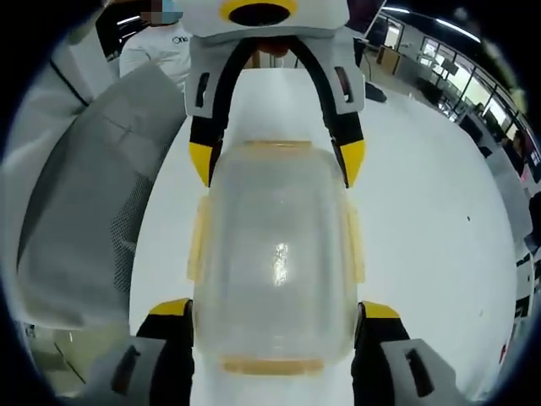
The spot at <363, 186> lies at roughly 22.3 cm from the camera.
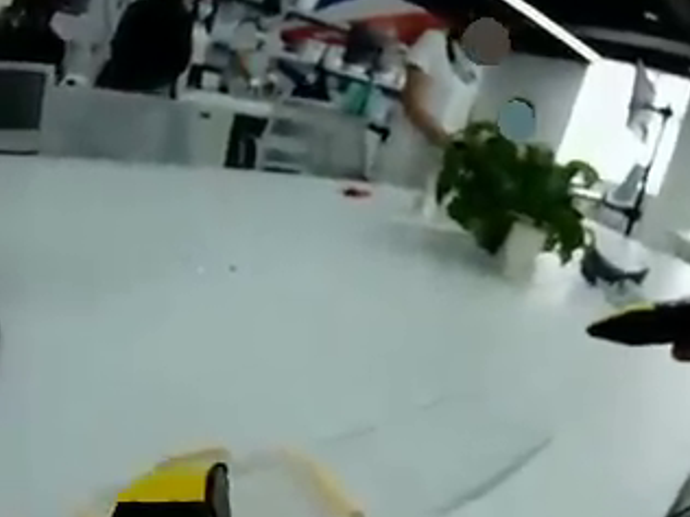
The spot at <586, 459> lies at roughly 39.1 cm from the camera.
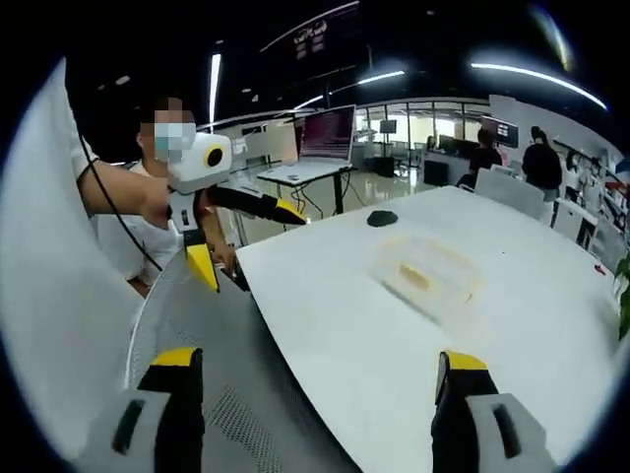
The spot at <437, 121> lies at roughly 402.4 cm from the camera.
